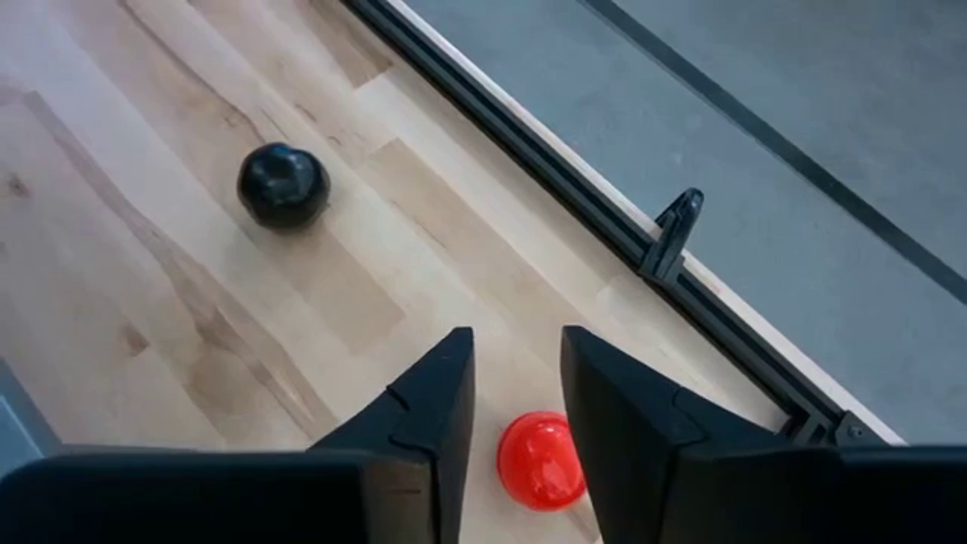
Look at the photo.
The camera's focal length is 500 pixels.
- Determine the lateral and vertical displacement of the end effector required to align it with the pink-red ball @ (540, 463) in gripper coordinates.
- Move the gripper 2.2 cm right and 13.9 cm down.
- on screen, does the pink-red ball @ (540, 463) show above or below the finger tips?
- The pink-red ball @ (540, 463) appears below the finger tips in the camera image.
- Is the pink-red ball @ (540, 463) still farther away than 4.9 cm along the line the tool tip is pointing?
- Yes
